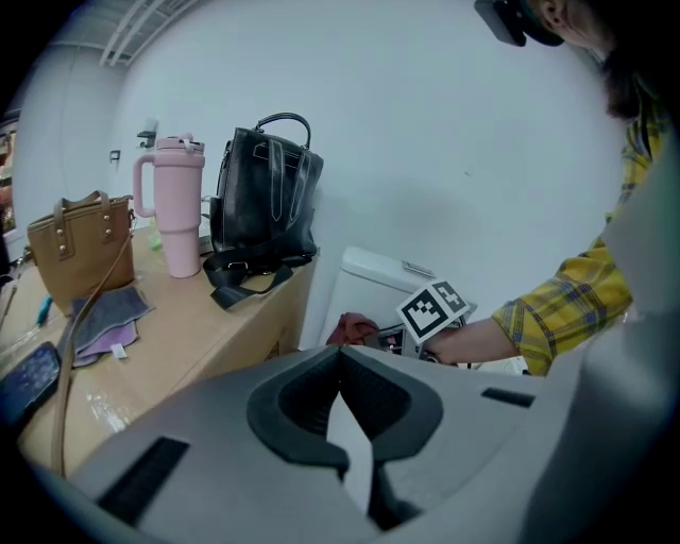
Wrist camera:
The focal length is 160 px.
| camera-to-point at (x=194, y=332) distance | 165 millimeters. |
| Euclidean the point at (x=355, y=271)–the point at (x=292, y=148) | 314 millimeters. |
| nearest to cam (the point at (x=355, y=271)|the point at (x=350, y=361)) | The point at (x=350, y=361). |
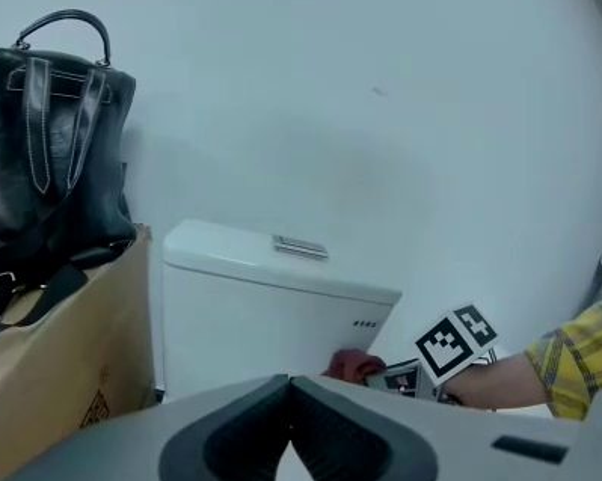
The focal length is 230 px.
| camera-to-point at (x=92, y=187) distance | 247 millimeters. |
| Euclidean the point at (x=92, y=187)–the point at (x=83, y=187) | 15 millimeters. |
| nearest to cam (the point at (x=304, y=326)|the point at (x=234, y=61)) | The point at (x=304, y=326). |
